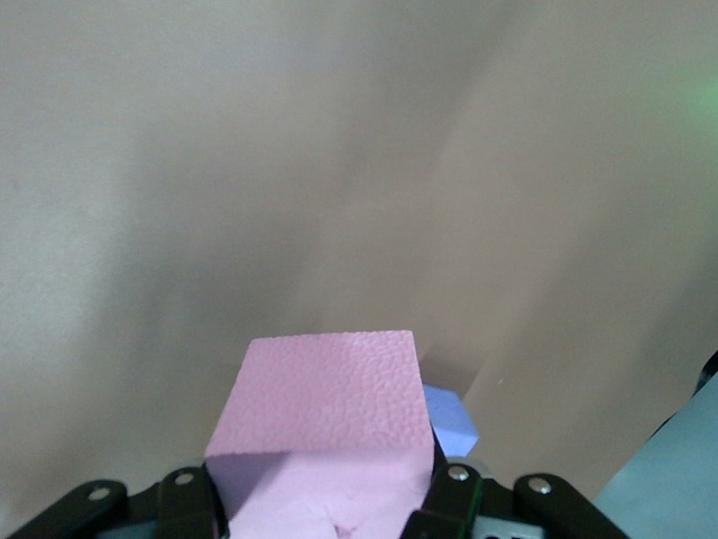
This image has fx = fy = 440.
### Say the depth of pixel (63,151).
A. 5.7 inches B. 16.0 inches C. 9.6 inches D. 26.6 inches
C.

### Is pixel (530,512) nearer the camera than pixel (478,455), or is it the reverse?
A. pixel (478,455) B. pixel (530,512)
B.

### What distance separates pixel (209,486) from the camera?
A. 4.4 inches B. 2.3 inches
A.

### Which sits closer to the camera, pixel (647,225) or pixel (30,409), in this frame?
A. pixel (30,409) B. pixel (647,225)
A.

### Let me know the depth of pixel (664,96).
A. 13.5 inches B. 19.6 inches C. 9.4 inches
A.

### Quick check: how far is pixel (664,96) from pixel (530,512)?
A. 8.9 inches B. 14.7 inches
B.

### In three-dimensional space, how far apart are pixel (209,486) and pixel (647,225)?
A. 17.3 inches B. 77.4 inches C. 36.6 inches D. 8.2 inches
A.

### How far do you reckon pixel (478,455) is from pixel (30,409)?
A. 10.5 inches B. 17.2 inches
B.

